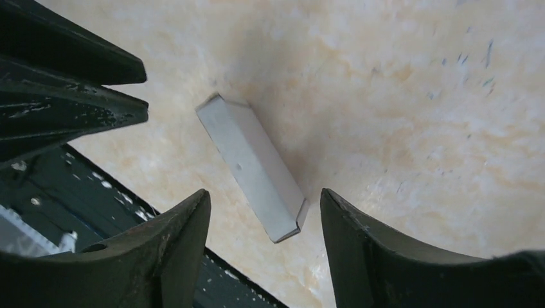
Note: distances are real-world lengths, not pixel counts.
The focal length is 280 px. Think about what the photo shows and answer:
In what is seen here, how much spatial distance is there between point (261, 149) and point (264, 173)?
0.032m

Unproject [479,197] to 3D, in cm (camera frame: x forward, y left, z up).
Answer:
(26.9, -20.3, -4.1)

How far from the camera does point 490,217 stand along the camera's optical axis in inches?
10.60

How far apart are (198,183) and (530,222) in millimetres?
338

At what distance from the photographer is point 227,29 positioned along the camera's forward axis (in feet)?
0.983

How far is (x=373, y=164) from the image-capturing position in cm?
28.4

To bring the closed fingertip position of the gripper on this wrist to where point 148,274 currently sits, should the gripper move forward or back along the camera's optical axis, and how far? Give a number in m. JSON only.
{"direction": "back", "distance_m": 0.075}

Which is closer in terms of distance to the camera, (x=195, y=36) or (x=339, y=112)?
(x=339, y=112)

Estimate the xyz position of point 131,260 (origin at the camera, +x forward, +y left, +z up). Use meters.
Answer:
(0.064, 0.033, -0.025)

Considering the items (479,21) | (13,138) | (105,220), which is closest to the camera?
(13,138)

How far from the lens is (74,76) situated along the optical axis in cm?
10.9

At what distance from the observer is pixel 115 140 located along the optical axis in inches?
13.15

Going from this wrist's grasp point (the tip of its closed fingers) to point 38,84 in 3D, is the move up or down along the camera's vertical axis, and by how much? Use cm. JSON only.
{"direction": "up", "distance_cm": 4.6}

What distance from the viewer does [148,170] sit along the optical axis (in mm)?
330

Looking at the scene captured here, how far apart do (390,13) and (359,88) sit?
77mm

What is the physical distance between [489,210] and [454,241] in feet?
0.147

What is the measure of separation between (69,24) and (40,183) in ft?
1.105

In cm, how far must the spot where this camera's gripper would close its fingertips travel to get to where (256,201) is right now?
7.7

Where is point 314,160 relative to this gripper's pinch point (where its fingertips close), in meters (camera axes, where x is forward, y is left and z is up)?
(0.146, -0.048, 0.015)

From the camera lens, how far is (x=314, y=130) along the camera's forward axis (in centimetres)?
29.2

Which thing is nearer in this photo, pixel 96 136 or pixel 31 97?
pixel 31 97

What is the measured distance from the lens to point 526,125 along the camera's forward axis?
25.8 cm

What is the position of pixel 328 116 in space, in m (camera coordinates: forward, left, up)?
(0.288, -0.058, 0.041)

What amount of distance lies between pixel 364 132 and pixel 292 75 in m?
0.096

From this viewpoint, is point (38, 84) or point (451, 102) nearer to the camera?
point (38, 84)

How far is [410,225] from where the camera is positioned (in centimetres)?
28.3

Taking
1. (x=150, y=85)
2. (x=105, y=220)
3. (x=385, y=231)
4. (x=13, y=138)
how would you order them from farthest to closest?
(x=105, y=220)
(x=150, y=85)
(x=13, y=138)
(x=385, y=231)
